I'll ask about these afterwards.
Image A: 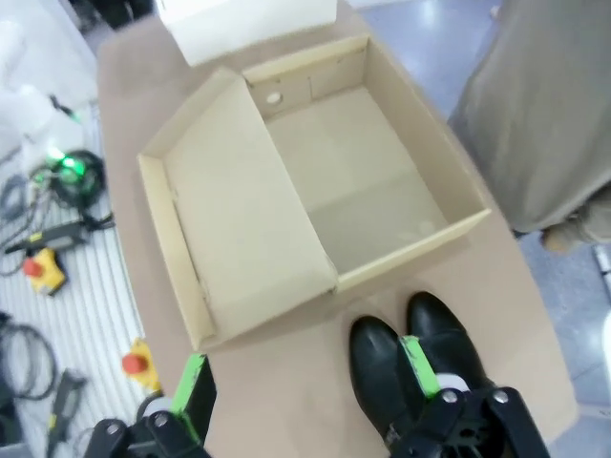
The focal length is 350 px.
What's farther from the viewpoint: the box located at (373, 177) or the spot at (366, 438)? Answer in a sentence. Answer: The box located at (373, 177) sits farther back.
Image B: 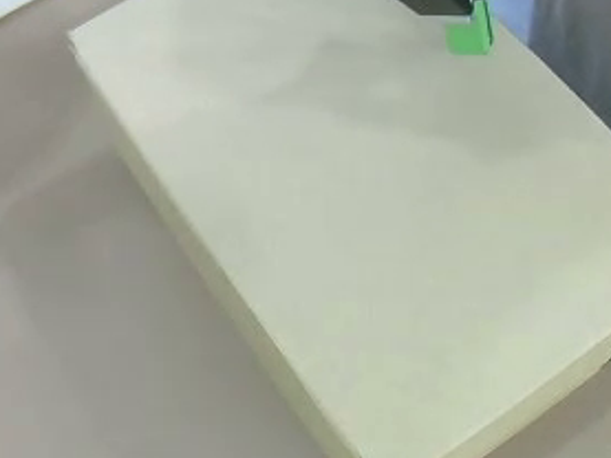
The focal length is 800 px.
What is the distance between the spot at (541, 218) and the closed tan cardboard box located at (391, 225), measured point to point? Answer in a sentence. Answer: I'd say 7.0 centimetres.
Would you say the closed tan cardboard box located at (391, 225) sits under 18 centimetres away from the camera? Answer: No
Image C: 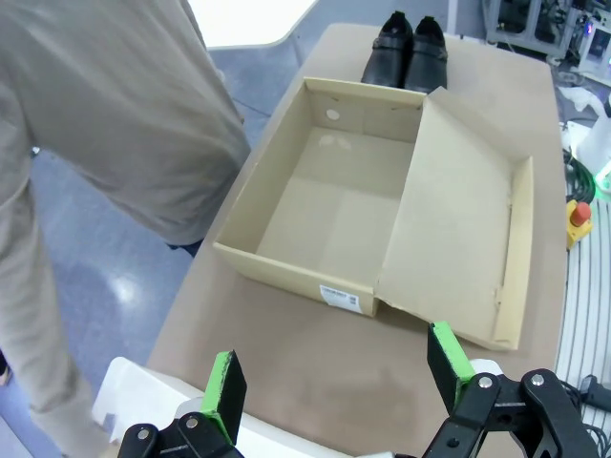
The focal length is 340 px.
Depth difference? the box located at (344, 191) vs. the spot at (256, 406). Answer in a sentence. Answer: It's 12.3 centimetres deeper.
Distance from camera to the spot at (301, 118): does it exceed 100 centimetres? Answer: No
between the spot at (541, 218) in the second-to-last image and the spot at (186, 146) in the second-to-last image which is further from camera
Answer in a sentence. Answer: The spot at (186, 146) in the second-to-last image is the more distant one.
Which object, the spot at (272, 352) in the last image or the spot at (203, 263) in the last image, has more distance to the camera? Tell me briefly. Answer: Looks like the spot at (203, 263) in the last image.
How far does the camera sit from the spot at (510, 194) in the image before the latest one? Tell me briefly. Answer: 37.0 centimetres, roughly.
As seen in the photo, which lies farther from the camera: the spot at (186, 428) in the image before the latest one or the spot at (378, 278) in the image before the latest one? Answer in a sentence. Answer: My answer is the spot at (186, 428) in the image before the latest one.
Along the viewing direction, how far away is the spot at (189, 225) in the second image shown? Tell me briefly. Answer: Roughly 41.4 centimetres.
